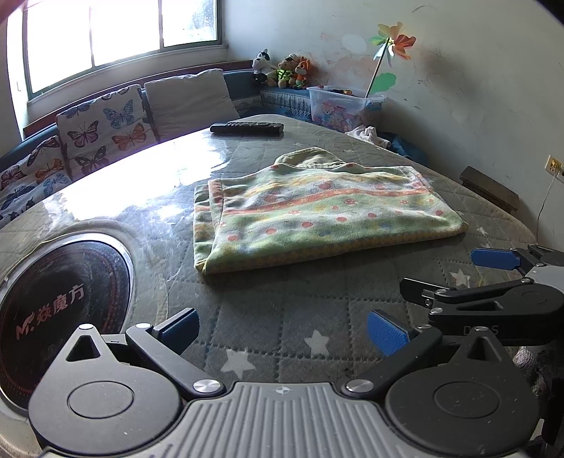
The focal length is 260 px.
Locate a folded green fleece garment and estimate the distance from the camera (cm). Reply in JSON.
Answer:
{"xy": [317, 215], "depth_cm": 26.8}

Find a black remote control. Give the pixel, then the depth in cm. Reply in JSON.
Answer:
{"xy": [247, 128], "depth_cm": 52.6}

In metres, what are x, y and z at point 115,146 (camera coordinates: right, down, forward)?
(-1.052, -0.633, 1.281)

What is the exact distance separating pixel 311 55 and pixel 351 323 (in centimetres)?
207.2

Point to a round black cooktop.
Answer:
[60, 310]

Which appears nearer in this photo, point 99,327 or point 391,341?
point 391,341

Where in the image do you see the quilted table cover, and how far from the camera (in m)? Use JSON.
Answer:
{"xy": [282, 317], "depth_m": 0.208}

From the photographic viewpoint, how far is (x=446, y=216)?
291 millimetres

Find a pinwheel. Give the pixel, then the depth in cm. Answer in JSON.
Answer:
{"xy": [391, 39], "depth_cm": 101.1}

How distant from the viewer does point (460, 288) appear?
22.5 cm

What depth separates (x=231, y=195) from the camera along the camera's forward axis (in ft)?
1.014

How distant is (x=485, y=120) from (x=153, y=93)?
203.7cm

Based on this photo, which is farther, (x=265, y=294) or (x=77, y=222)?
(x=77, y=222)

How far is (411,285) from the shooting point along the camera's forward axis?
0.181 metres

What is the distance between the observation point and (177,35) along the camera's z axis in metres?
1.848

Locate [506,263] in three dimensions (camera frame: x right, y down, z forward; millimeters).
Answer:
(220, 15, 190)

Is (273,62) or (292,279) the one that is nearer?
(292,279)

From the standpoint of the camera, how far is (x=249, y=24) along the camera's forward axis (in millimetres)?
1793

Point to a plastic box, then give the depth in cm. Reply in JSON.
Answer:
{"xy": [344, 106], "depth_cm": 135.4}

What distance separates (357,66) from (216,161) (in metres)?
1.570

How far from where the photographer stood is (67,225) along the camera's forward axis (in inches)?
11.46

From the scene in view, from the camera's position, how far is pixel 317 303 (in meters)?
0.218

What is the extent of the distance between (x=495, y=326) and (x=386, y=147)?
1.353 meters
